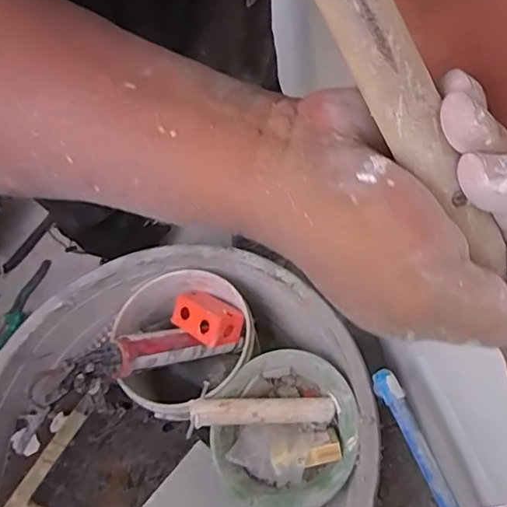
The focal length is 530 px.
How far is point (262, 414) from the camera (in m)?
0.72
